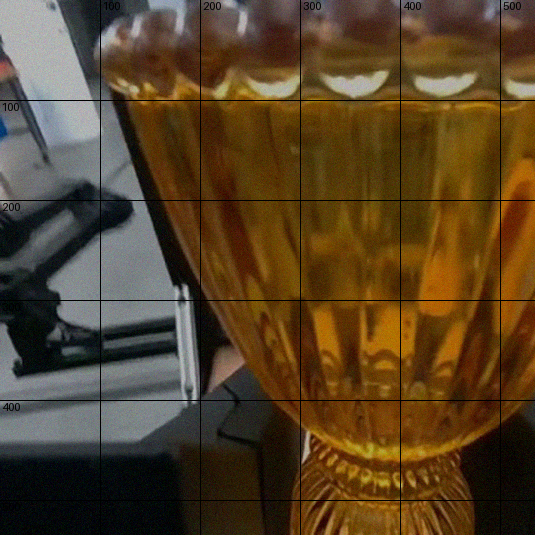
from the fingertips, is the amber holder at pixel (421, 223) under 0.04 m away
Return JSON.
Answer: {"value": false}
